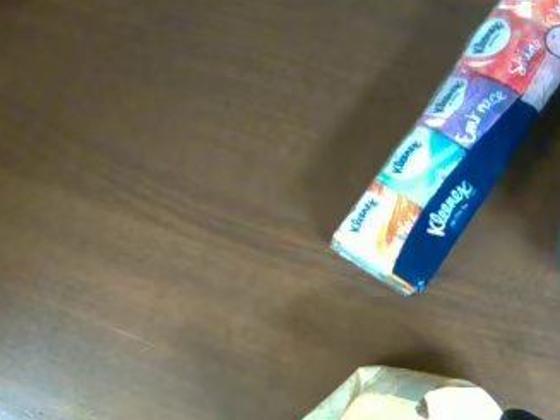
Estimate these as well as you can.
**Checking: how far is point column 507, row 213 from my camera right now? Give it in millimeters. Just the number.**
469

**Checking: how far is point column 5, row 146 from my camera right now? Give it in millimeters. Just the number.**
503

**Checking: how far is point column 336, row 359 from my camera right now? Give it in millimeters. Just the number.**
444

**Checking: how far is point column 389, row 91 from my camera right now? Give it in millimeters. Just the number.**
499

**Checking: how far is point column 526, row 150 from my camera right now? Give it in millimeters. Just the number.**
481

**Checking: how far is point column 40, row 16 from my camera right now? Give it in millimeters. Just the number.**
536

